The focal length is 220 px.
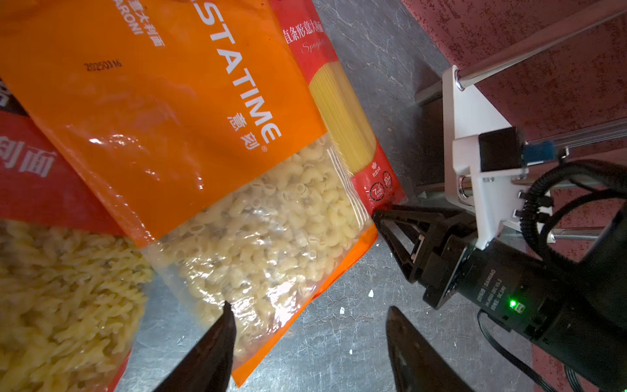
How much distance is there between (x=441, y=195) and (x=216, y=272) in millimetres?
311

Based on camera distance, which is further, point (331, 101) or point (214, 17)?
point (331, 101)

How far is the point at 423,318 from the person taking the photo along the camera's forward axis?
0.323 meters

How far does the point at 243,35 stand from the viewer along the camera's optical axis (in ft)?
0.559

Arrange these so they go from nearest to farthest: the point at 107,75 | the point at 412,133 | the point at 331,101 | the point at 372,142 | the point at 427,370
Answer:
the point at 427,370
the point at 107,75
the point at 331,101
the point at 372,142
the point at 412,133

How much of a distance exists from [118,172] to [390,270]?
296 mm

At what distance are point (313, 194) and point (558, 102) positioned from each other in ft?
2.463

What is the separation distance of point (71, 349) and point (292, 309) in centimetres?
13.0

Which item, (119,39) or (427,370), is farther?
(119,39)

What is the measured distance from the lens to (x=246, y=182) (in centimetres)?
16.4

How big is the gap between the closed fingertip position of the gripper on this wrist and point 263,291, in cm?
8.8

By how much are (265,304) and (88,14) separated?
0.668 feet

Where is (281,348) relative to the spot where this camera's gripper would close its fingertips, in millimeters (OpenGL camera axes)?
(-27, -81, -108)

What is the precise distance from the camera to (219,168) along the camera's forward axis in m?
0.155

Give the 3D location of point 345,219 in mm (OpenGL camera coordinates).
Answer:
(33, -22, -217)

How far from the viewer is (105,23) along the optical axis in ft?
0.420

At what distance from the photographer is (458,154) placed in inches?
7.66

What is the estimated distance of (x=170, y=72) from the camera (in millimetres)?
142

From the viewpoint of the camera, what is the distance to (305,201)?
191 millimetres

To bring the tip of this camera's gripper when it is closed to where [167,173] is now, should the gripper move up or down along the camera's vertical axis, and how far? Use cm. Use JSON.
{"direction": "up", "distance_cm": 6.3}

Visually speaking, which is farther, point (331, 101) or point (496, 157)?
point (331, 101)

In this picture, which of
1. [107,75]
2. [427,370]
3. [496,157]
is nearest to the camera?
[427,370]

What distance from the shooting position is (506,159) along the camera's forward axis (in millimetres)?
173

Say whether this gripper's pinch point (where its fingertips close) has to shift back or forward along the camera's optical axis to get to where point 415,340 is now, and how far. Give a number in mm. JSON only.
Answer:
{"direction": "back", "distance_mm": 21}

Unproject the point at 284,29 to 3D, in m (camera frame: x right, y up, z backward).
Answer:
(-0.025, 0.145, -0.208)

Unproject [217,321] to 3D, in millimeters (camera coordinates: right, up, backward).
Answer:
(-36, -45, -84)

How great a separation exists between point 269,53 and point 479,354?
55.7cm
